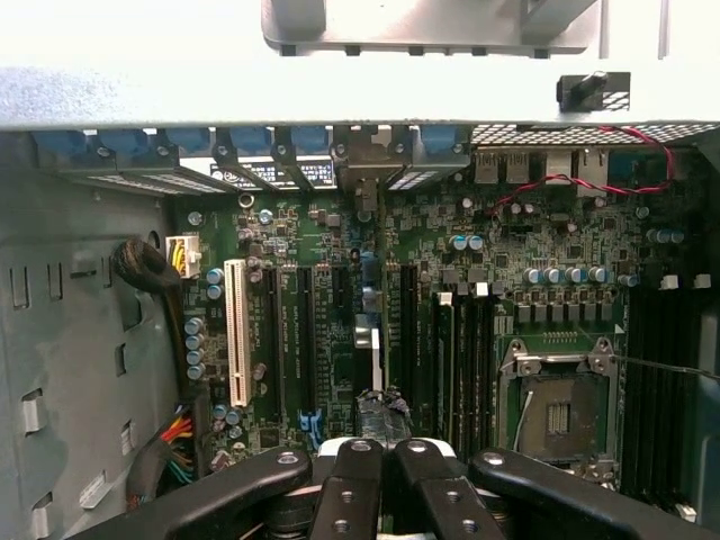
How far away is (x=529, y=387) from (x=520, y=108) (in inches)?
8.17

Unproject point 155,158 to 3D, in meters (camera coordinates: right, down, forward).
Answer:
(-0.070, -0.040, 0.152)

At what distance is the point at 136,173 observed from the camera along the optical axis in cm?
16.0

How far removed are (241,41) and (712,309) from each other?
333mm

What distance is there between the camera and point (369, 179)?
0.627ft

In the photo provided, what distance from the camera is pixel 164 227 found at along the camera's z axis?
10.16 inches

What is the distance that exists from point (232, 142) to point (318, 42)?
0.162 meters

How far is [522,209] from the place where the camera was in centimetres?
26.1

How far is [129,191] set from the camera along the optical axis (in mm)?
215

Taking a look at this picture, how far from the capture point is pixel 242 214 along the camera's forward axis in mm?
262

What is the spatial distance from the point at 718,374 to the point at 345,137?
0.279 metres

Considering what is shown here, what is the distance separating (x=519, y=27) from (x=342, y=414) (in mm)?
265

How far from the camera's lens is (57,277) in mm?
164

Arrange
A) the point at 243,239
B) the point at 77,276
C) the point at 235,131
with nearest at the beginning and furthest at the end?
the point at 235,131 < the point at 77,276 < the point at 243,239

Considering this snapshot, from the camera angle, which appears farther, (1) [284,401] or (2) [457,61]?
(1) [284,401]

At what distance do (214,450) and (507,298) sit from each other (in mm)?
204

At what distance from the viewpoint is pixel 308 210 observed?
0.263 meters

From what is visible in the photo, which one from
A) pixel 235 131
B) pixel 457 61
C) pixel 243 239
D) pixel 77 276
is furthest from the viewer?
pixel 243 239

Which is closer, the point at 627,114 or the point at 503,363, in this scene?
the point at 627,114

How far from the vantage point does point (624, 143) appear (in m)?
0.227

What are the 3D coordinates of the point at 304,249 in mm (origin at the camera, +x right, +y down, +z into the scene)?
(-33, -16, 265)

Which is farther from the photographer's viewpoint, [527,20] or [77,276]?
[527,20]

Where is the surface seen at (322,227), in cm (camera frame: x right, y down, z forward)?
(-2.2, -2.8, 26.5)
